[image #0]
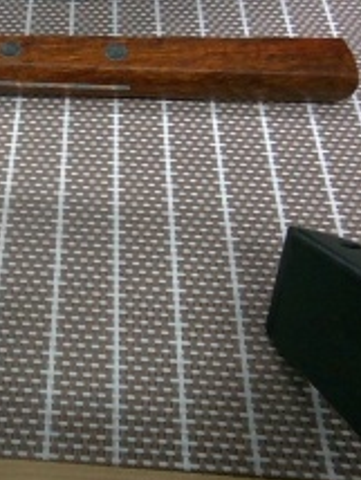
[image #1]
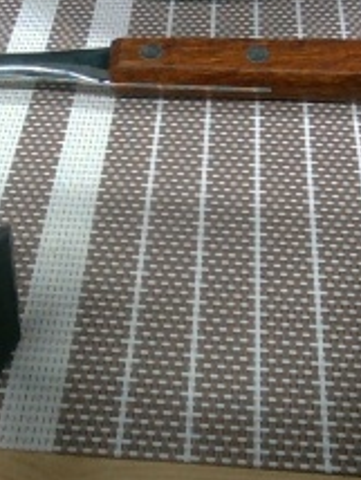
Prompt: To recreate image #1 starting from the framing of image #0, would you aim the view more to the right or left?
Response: left

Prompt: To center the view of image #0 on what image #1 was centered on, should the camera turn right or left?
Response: left

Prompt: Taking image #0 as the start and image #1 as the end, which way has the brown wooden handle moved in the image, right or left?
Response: right

